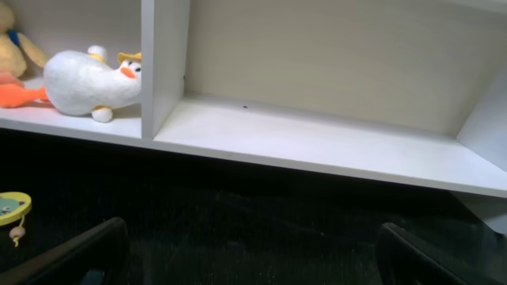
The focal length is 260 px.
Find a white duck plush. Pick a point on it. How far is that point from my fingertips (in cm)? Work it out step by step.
Where the fingertips would meet: at (252, 224), depth ≈ 9.9 cm
White duck plush: at (90, 88), depth ≈ 30.4 cm
Ahead = object depth − fingertip depth = 30.4 − 9.9 = 20.5 cm
Right of the fingertips ≈ -19.1 cm
Down from the fingertips ≈ -9.8 cm
Total distance = √(ahead² + right² + down²) = √(20.5² + (-19.1)² + (-9.8)²) = 29.7 cm
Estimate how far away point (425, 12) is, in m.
0.433
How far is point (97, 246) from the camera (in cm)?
7.7
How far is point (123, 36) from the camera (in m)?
0.422
